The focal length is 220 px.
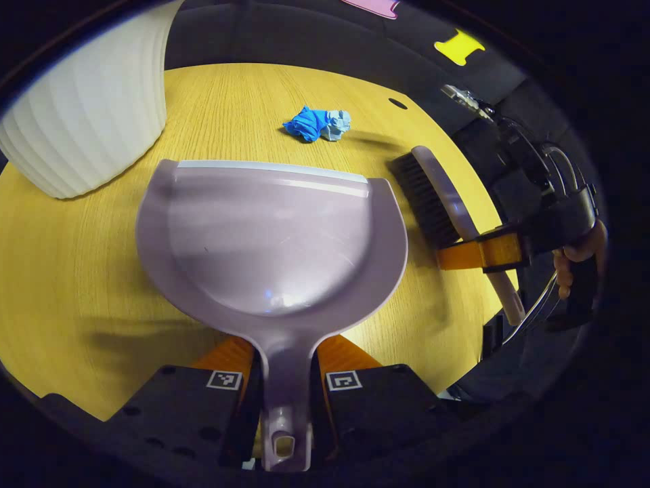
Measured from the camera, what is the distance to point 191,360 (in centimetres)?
11.5

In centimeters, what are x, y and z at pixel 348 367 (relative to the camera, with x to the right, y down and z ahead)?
(1.4, 6.5, 8.7)

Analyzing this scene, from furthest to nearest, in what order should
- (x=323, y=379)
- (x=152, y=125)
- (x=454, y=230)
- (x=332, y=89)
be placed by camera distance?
(x=332, y=89) → (x=454, y=230) → (x=152, y=125) → (x=323, y=379)

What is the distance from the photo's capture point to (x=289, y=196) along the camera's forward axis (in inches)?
6.64

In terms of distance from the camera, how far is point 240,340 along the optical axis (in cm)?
10.7

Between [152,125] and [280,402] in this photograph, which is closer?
[280,402]

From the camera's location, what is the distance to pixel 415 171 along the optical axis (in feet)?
0.834

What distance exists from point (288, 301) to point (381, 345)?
0.340 feet

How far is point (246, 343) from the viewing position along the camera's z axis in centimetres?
10.4

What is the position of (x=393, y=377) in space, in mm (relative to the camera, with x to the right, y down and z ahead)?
(32, 62, 72)

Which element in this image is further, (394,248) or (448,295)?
(448,295)

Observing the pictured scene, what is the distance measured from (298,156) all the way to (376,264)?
154 mm

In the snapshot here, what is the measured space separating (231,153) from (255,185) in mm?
75

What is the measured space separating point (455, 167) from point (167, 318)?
523mm

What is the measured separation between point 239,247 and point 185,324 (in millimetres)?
79

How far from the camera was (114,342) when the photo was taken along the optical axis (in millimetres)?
90

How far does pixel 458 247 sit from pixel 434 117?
77.5cm

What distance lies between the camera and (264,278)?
147mm

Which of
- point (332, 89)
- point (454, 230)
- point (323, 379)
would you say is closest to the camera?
point (323, 379)

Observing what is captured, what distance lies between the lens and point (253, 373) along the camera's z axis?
0.078 m

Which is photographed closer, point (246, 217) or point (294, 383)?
point (294, 383)

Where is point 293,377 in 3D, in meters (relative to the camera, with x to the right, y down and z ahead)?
(-0.013, 0.082, 0.096)

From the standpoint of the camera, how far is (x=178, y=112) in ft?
0.628
